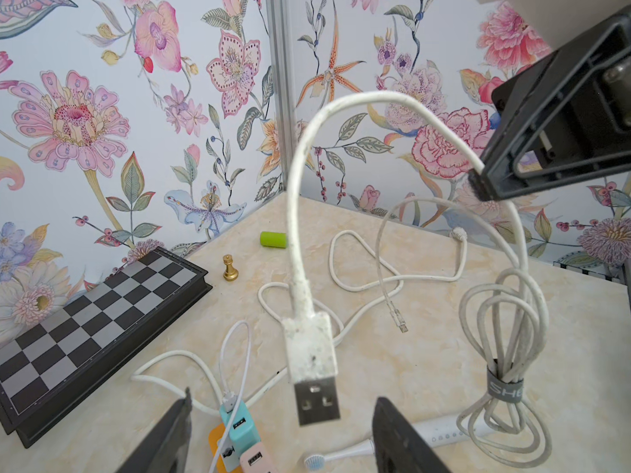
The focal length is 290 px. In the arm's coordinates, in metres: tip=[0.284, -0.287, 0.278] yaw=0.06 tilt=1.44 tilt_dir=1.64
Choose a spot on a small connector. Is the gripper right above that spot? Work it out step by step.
Small connector: at (317, 400)
Going straight down, the gripper lands at: (283, 415)
Error right in the picture ≈ 0.010 m
Error up in the picture ≈ -0.010 m (measured in the arm's xy plane; from this camera angle, the point appears above the landing spot)
Picture right, in the arm's axes = (cos(yaw), sin(yaw)) = (cos(0.06), sin(0.06)) = (0.998, 0.060)
Picture up, in the arm's axes = (-sin(yaw), cos(yaw)) = (-0.060, 0.998)
Move = error right · picture right + error up · picture up = 0.010 · (0.998, 0.060) + (-0.010) · (-0.060, 0.998) = (0.011, -0.009) m
Target = tip + move = (0.284, -0.287) + (0.011, -0.009) = (0.295, -0.296) m
Length of the move = √(0.011² + (-0.009)²) = 0.014 m
Lined up (within 0.02 m)? 0.014 < 0.02, so yes
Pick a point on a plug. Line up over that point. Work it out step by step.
Plug: at (260, 470)
Going straight down, the gripper lands at: (283, 415)
Error right in the picture ≈ -0.039 m
Error up in the picture ≈ 0.057 m (measured in the arm's xy plane; from this camera angle, the point appears below the landing spot)
Picture right, in the arm's axes = (cos(yaw), sin(yaw)) = (cos(0.06), sin(0.06)) = (0.998, 0.060)
Picture up, in the arm's axes = (-sin(yaw), cos(yaw)) = (-0.060, 0.998)
Move = error right · picture right + error up · picture up = -0.039 · (0.998, 0.060) + 0.057 · (-0.060, 0.998) = (-0.042, 0.055) m
Target = tip + move = (0.284, -0.287) + (-0.042, 0.055) = (0.242, -0.232) m
Length of the move = √((-0.042)² + 0.055²) = 0.069 m
Already lined up (within 0.02 m)? 0.069 ≥ 0.02, so no
